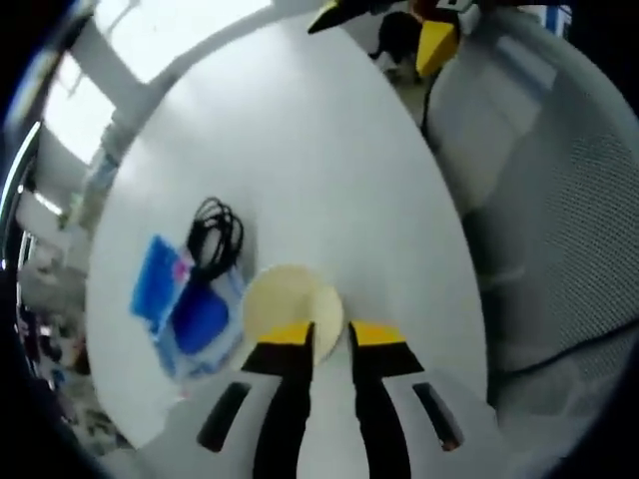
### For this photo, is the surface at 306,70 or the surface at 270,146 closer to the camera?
the surface at 270,146

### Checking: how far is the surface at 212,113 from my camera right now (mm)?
about 425mm

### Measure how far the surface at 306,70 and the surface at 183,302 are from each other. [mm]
about 520mm

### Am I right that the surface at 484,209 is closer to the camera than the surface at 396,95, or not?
yes

